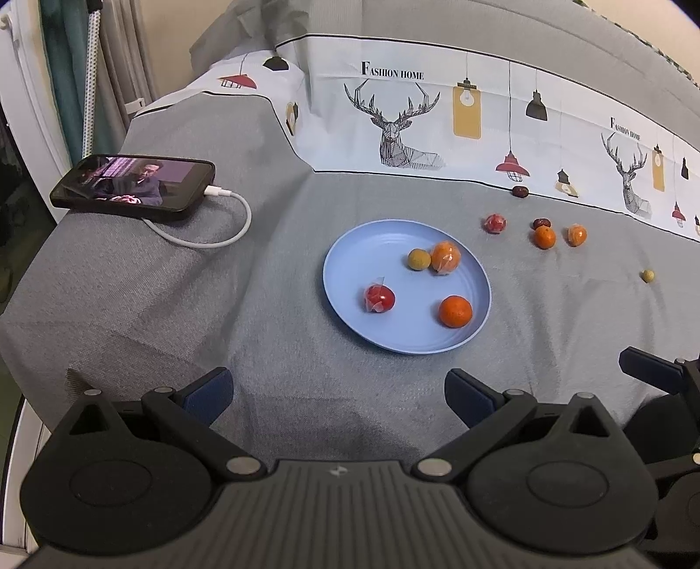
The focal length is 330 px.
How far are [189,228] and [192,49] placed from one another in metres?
0.642

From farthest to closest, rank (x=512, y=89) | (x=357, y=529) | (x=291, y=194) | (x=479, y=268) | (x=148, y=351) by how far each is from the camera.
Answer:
(x=512, y=89) > (x=291, y=194) > (x=479, y=268) > (x=148, y=351) > (x=357, y=529)

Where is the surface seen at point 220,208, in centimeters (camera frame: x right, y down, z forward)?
(-10.4, -7.2, 26.0)

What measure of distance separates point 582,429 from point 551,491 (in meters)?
0.044

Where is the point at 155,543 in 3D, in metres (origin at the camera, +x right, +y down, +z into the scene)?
(-0.029, 0.040, 0.034)

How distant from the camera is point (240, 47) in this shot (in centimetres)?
56.5

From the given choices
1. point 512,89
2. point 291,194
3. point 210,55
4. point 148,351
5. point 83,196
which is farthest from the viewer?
point 210,55

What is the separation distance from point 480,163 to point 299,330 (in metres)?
0.491

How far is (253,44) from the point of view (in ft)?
1.841

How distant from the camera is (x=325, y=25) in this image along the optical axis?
1.533ft

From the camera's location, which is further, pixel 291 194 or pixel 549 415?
pixel 291 194

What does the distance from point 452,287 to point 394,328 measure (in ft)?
0.317

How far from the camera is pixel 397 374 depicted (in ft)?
1.030

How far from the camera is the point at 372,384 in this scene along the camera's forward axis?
30.4 centimetres

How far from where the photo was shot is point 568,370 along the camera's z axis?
12.00 inches

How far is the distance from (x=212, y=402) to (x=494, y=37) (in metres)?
0.762

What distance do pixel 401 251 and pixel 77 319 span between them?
363mm

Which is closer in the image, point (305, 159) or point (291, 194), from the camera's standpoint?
point (291, 194)

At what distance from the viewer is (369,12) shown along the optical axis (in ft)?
1.505

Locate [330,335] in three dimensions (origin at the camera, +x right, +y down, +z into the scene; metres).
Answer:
(-0.011, 0.044, 0.331)

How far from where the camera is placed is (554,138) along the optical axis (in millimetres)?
540

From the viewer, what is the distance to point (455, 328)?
34.4 cm

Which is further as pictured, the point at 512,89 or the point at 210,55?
the point at 210,55
